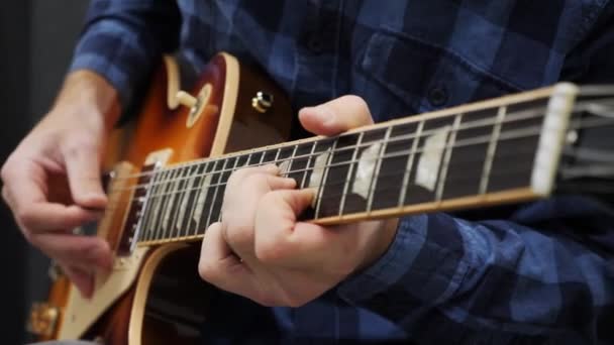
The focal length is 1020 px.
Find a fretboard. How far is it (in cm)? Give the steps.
Pixel: (373, 169)
Opposite edges: (130, 212), (564, 133)
Apparent size = sqrt((564 - 130)**2 + (212 - 133)**2) = 441 px
Physical size ~ 25.0 cm
Distance = focal length * physical size / apparent size = 1020 * 25.0 / 441 = 57.8 cm
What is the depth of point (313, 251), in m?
0.61
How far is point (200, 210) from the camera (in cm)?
74.8
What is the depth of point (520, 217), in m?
0.82
